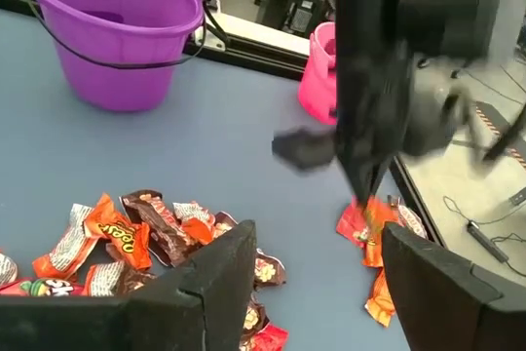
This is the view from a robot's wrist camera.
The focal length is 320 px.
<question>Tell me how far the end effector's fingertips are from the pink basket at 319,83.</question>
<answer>42.2 cm</answer>
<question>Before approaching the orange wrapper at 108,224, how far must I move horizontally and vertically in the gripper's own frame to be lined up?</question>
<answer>left 16.8 cm, down 7.6 cm</answer>
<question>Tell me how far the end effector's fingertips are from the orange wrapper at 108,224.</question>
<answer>23.1 cm</answer>
